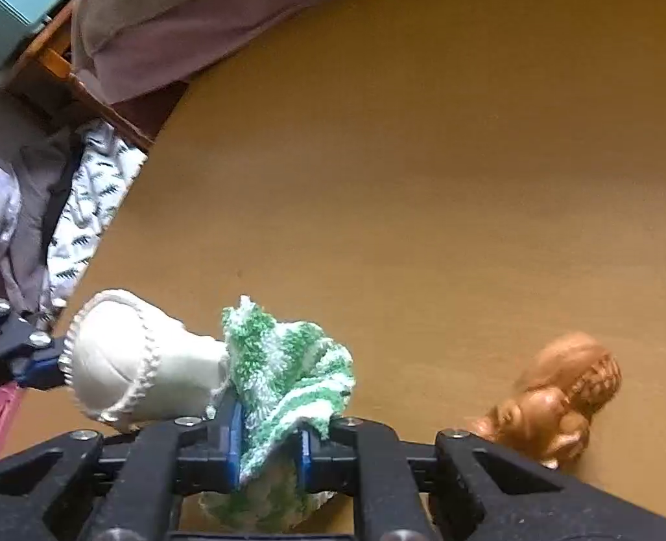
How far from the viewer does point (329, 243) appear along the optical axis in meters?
0.226

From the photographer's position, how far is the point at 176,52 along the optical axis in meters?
0.390

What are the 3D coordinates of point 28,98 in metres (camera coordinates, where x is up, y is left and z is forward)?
(0.456, 0.763, 0.999)

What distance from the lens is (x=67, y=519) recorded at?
0.060 meters

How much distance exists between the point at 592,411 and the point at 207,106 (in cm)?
35.3

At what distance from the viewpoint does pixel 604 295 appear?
15.0 centimetres

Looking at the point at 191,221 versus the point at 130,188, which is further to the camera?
the point at 130,188

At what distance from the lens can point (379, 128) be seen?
0.251 meters

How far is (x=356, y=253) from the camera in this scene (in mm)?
216

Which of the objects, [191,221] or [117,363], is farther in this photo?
[191,221]

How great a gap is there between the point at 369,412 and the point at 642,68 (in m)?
0.204

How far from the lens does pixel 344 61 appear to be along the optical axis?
0.993ft

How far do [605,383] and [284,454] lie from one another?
0.086 m

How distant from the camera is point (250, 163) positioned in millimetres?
295

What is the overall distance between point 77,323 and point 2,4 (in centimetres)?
90.3

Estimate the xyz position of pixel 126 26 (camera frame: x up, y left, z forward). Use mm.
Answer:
(224, 179, 367)

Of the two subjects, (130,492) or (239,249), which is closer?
(130,492)

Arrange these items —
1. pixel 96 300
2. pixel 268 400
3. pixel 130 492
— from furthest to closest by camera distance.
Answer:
pixel 96 300
pixel 268 400
pixel 130 492

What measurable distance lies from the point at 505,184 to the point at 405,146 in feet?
0.197

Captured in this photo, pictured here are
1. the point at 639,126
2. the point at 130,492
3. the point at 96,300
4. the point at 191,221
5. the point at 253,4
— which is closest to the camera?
the point at 130,492

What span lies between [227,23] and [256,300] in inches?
11.10

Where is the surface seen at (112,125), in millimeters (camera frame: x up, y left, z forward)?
(322, 469, 935)

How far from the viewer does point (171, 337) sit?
0.456 ft
